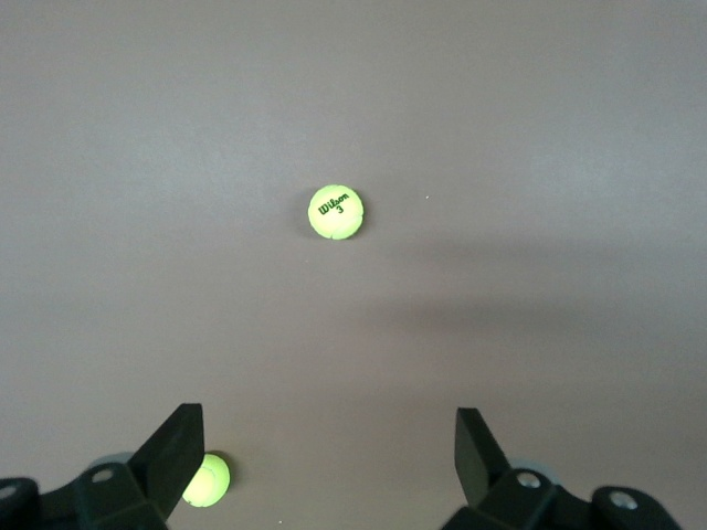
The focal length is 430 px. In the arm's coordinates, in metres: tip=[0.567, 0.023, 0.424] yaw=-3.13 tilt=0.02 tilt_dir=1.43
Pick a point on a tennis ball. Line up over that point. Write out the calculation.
Tennis ball: at (335, 212)
Where the gripper would land: (351, 279)
Error right in the picture ≈ -0.016 m
Error up in the picture ≈ 0.091 m
Picture right, in the arm's axes = (cos(yaw), sin(yaw)) = (cos(-3.13), sin(-3.13)) = (-1.000, -0.012)
Picture up, in the arm's axes = (-sin(yaw), cos(yaw)) = (0.012, -1.000)
Move = error right · picture right + error up · picture up = -0.016 · (-1.000, -0.012) + 0.091 · (0.012, -1.000) = (0.017, -0.091) m
New position = tip + move = (0.567, 0.023) + (0.017, -0.091) = (0.584, -0.068) m
Length of the move = √(0.017² + (-0.091)²) = 0.093 m
Already lined up (within 0.02 m)? 0.093 ≥ 0.02, so no
